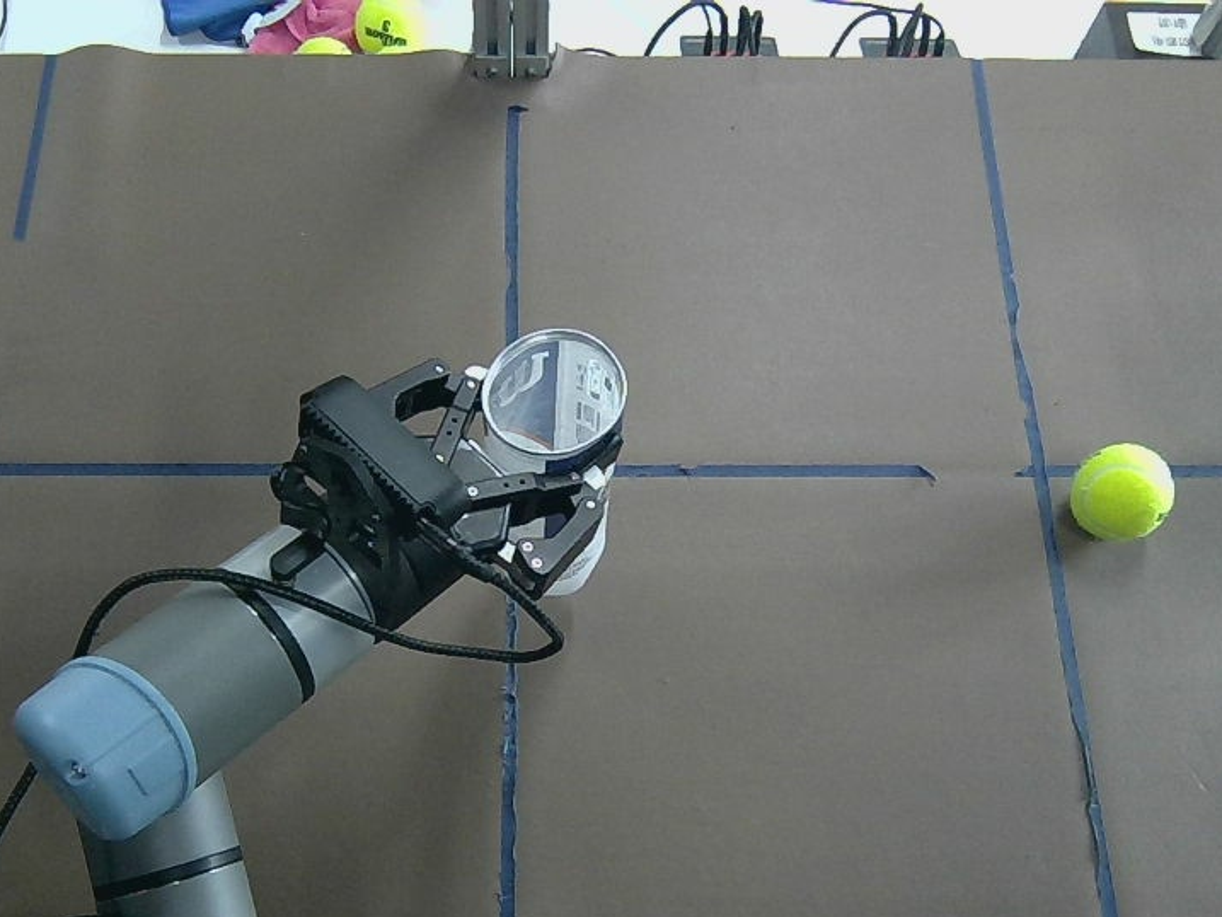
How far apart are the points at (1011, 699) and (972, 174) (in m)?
0.46
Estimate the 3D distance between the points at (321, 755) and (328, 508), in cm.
32.4
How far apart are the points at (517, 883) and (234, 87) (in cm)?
71.6
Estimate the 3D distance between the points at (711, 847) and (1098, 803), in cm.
26.8
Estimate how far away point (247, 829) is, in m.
0.80
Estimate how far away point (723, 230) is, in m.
0.98
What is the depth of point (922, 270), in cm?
96.8
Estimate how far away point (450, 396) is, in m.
0.64
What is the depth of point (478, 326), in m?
0.94
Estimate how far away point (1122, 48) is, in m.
1.08
